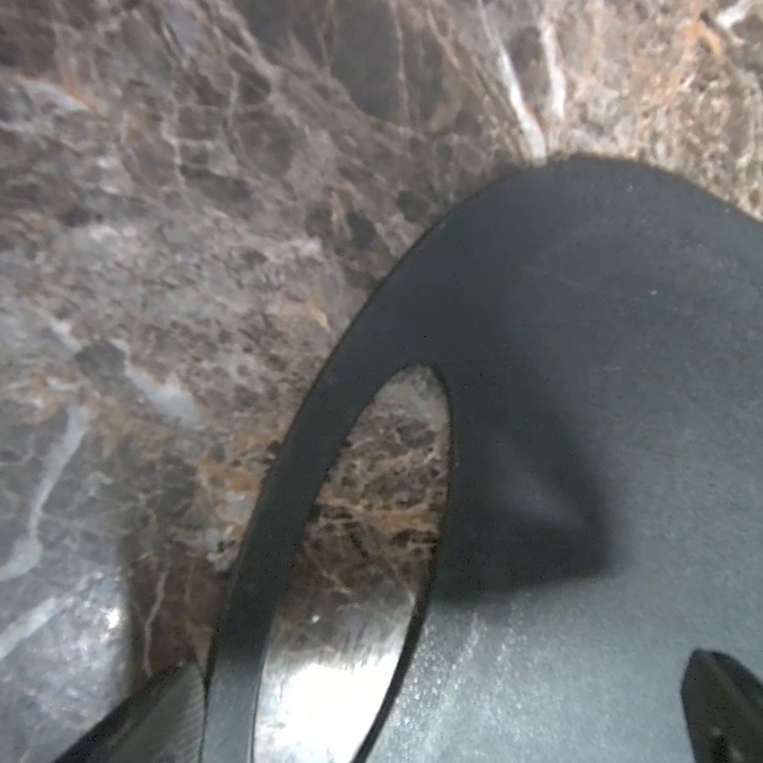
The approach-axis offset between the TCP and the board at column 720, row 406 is 0.04 m.
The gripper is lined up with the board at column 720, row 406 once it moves 0.07 m to the right and 0.04 m up.
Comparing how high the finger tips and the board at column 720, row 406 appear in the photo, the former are lower.
